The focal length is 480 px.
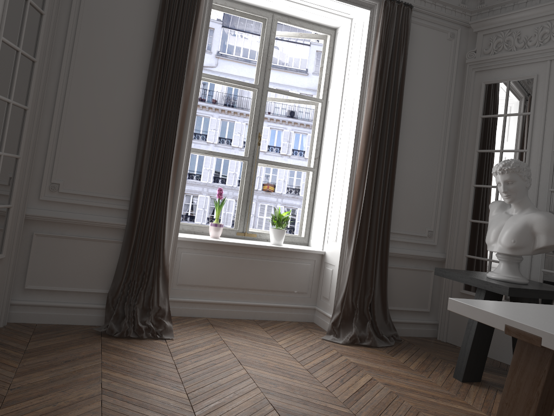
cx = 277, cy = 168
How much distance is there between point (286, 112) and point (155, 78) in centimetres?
434

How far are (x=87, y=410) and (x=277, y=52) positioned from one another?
6483 millimetres

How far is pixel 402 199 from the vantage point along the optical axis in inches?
181

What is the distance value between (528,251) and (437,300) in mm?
1477

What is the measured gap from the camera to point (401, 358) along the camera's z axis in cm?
380

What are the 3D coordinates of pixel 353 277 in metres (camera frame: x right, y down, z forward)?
(0.68, 0.97, 4.27)

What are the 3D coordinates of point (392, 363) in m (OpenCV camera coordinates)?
(0.89, 1.49, 3.67)

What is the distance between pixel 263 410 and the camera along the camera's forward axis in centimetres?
254

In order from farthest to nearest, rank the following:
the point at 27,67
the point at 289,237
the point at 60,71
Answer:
the point at 289,237 > the point at 60,71 > the point at 27,67

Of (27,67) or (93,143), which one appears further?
(93,143)

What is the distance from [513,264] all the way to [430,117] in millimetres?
1711

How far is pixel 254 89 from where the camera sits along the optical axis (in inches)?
195

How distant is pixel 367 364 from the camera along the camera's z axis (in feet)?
11.6

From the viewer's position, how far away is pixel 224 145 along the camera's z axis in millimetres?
7636

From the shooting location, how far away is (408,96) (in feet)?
15.2

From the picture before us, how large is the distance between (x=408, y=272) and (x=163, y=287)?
2.33 meters

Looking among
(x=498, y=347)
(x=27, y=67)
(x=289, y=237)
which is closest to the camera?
(x=27, y=67)

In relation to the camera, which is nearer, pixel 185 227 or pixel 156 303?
pixel 156 303

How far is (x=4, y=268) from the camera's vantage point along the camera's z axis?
128 inches

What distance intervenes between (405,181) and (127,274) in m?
2.66

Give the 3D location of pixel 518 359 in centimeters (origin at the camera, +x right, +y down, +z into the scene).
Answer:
(103, 81, 204)

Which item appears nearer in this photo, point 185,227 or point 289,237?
point 185,227

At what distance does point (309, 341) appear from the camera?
395cm
